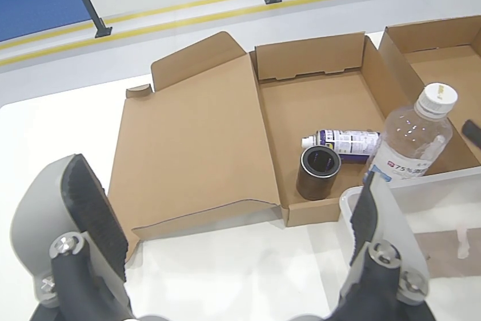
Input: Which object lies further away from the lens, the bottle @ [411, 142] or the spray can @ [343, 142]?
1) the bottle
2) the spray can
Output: 2)
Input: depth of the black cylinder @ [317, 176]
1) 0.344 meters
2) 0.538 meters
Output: 1)
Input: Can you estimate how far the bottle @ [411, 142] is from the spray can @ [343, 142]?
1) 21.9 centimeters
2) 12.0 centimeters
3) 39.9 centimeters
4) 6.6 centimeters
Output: 2)
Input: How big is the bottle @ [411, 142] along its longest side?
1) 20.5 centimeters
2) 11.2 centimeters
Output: 2)
